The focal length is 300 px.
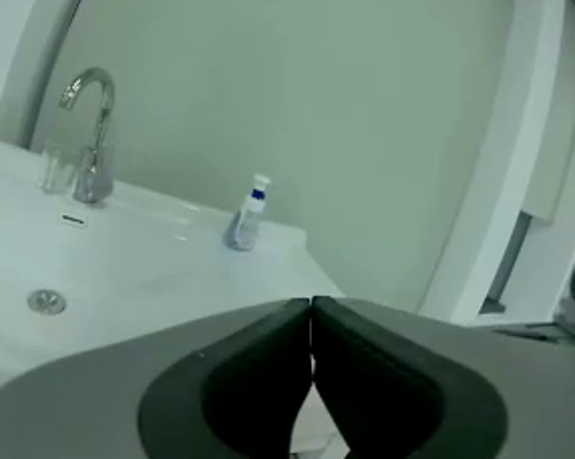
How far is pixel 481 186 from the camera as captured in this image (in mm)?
1142

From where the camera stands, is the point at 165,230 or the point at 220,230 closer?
the point at 165,230

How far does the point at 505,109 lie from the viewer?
1046 millimetres

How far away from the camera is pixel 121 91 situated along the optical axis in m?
0.678

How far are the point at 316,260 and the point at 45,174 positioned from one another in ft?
2.659

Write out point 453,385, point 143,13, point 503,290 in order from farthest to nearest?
point 503,290 → point 143,13 → point 453,385

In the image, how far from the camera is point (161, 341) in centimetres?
8.6

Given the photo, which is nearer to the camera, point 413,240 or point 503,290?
point 413,240

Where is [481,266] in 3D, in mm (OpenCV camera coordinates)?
(807, 187, 1156)

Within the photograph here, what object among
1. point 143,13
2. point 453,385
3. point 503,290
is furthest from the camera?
point 503,290

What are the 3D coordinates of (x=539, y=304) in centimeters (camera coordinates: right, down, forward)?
(160.6, 57.2, 163.6)

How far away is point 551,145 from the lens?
1.365 m

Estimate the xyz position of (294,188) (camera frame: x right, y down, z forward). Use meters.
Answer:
(0.021, -0.125, 0.923)

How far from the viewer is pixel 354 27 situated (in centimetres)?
79.5

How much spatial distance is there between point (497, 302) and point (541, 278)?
0.358 metres

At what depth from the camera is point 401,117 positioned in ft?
3.149

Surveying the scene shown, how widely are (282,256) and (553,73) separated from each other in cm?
146.5

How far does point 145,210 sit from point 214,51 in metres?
0.451

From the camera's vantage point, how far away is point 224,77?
74.2 centimetres

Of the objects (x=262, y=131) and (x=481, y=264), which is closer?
(x=262, y=131)

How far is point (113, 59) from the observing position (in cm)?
64.1

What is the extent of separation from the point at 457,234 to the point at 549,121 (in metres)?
0.970

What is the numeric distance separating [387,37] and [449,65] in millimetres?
317
